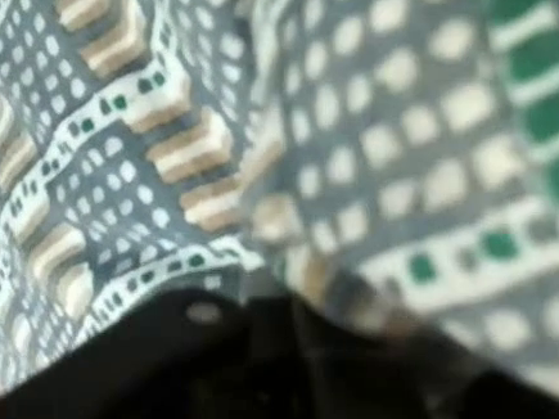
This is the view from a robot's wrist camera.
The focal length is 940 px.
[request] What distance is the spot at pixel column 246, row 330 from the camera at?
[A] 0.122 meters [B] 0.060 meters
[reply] [A]
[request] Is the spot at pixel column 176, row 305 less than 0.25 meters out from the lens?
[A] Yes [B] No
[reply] [A]
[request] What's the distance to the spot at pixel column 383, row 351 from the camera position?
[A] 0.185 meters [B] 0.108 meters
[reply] [B]
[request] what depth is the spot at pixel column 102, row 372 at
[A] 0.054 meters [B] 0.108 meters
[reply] [B]
